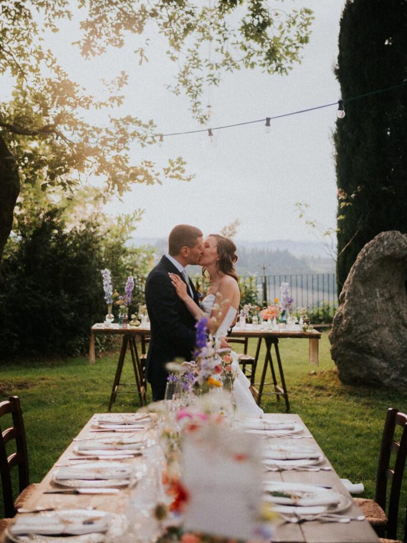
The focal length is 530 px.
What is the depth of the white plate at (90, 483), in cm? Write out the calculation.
Edges: (50, 483), (130, 483)
Actual size ≈ 31.8 cm
Size in pixels = 130 - 50 = 80 px
Distance from the camera = focal length · actual size / size in pixels = 530 · 31.8 / 80 = 210.7 cm
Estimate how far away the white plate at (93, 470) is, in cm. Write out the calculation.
Edges: (54, 471), (133, 471)
Actual size ≈ 33.3 cm
Size in pixels = 133 - 54 = 79 px
Distance from the camera = focal length · actual size / size in pixels = 530 · 33.3 / 79 = 223.4 cm
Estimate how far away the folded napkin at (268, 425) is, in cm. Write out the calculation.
Edges: (240, 424), (295, 424)
Actual size ≈ 30.7 cm
Size in pixels = 295 - 240 = 55 px
Distance from the camera = focal length · actual size / size in pixels = 530 · 30.7 / 55 = 295.8 cm
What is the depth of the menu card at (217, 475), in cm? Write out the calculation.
Edges: (222, 424), (222, 538)
Actual size ≈ 22.0 cm
Size in pixels = 538 - 424 = 114 px
Distance from the camera = focal length · actual size / size in pixels = 530 · 22.0 / 114 = 102.3 cm
